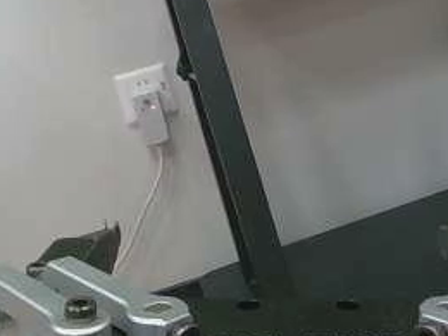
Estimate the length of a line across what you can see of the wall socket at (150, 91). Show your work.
True span ≈ 8.4 cm
Edges: (119, 101), (169, 86)
Apparent span = √((169 − 119)² + (101 − 86)²) = 52 px
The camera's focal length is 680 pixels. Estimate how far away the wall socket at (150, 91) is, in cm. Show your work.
Distance from the camera = focal length × true span / apparent span = 680 × 8.4 / 52 = 109.8 cm
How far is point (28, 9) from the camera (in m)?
1.064
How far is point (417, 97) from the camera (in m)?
1.194
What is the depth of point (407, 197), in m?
1.216
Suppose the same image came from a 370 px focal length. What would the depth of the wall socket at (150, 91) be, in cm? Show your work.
Distance from the camera = focal length × true span / apparent span = 370 × 8.4 / 52 = 59.8 cm
